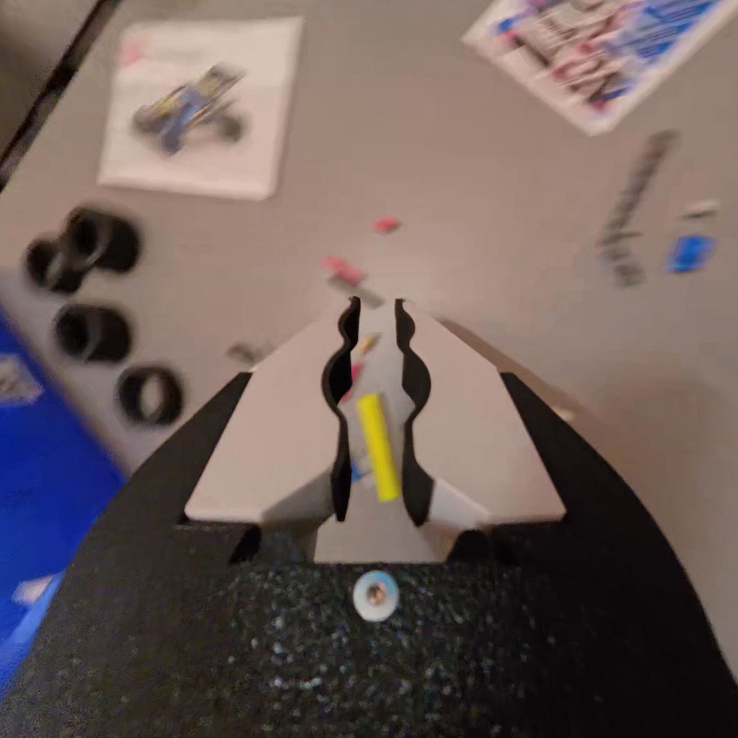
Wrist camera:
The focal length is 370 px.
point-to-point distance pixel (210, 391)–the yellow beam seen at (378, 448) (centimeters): 11.6
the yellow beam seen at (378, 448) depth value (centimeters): 19.5
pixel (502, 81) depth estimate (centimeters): 17.1
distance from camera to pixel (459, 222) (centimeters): 18.3
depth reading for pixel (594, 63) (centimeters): 15.8
